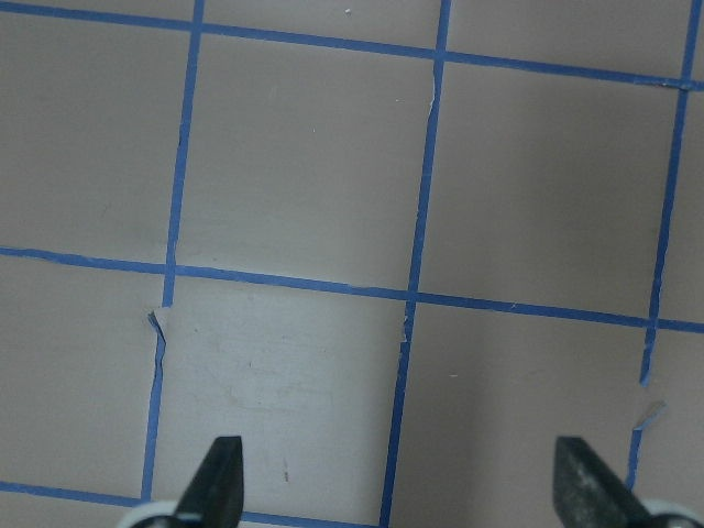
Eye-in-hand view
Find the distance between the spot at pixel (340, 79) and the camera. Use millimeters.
498
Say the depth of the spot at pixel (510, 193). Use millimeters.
502
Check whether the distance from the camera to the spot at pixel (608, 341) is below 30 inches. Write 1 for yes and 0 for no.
1
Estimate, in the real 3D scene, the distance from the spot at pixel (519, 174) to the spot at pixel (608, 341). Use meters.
0.189
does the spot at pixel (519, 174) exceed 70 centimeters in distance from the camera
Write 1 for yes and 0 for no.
0
